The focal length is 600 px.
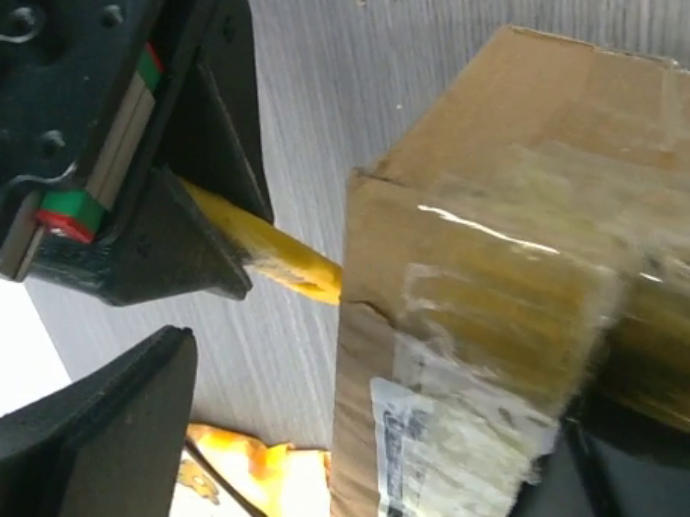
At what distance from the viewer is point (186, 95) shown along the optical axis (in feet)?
0.350

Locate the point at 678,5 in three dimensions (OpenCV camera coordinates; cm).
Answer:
(7.5, -5.7, 13.4)

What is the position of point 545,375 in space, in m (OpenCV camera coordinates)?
(0.029, 0.017, 0.085)

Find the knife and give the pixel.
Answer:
[282,251]

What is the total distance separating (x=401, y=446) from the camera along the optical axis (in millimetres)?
108

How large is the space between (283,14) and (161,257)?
5.29 inches

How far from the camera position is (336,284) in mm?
162

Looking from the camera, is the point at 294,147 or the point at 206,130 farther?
the point at 294,147

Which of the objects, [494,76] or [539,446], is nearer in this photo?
[539,446]

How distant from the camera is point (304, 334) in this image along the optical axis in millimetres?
293

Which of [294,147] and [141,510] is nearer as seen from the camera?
[141,510]

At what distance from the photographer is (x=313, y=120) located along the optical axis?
0.723ft

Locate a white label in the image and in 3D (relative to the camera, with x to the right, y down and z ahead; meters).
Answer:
(441,467), at (0.017, 0.037, 0.105)

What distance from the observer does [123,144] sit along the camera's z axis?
0.083 meters

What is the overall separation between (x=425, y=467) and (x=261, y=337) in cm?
22.1

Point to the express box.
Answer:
(569, 294)

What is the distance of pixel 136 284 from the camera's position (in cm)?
9.7

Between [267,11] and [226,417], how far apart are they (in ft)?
0.909

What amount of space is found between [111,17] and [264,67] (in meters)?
0.150

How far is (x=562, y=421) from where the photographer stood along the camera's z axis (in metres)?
0.085
